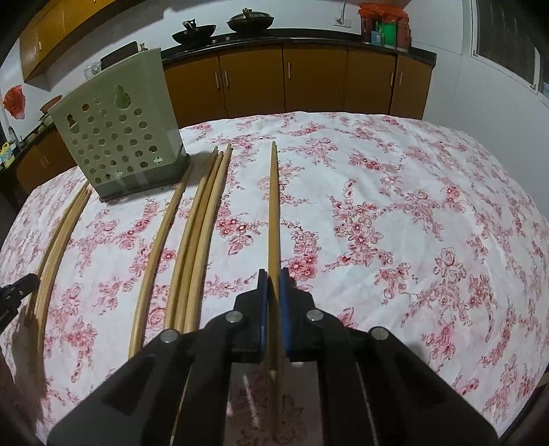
Operator: Which is closer to the camera if you compare the point at <231, 64> and the point at <310, 378>?
Robot: the point at <310, 378>
Operator: Which is closer to the camera if you compare the point at <322, 315> and the point at <104, 194>?
Robot: the point at <322, 315>
Operator: Which is closer to the camera if you compare the point at <375, 310> and the point at <389, 208>?
Robot: the point at <375, 310>
Operator: What distance is the point at <308, 403> from the camera at?
Robot: 8.1 centimeters
Operator: Distance of the point at <375, 310> relative to the point at <231, 64>?
Robot: 135.1 centimeters
